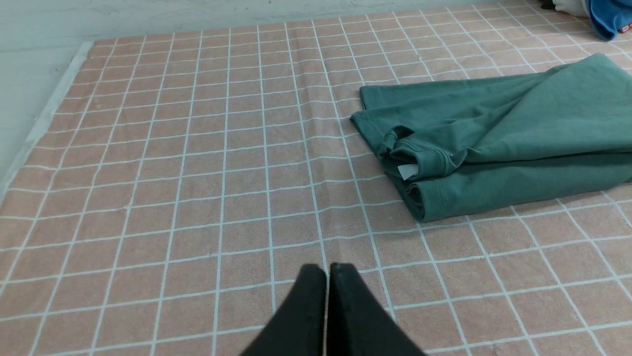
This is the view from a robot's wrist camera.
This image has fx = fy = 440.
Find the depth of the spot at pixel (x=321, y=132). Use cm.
53.0 centimeters from the camera.
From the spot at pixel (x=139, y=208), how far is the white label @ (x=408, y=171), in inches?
My estimate is 10.7 inches.
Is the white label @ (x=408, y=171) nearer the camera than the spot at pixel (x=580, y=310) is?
No
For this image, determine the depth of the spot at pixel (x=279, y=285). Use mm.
Maybe 380 millimeters.
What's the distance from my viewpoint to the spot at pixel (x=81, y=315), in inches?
Estimated at 14.6 inches.
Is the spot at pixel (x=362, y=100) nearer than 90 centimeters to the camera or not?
Yes
